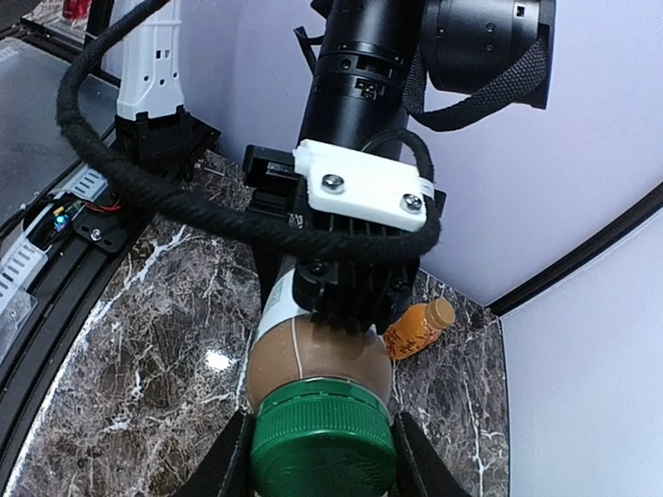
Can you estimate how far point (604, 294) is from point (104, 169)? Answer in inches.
The distance is about 30.1 inches.
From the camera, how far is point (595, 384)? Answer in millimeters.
Its depth is about 467 millimeters.
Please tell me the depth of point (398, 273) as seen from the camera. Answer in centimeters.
About 9.2 centimeters.
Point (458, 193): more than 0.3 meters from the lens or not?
yes
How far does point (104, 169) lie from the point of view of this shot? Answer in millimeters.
The camera is 65 millimeters from point (104, 169).
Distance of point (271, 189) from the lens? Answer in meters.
The depth is 0.164 meters.
